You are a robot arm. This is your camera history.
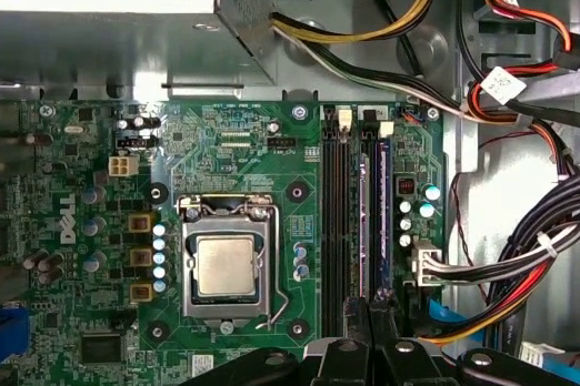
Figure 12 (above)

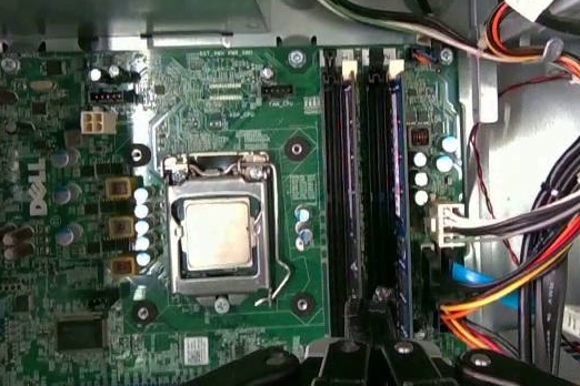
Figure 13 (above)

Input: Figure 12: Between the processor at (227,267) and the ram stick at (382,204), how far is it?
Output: 88 mm
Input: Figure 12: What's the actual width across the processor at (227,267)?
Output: 31 mm
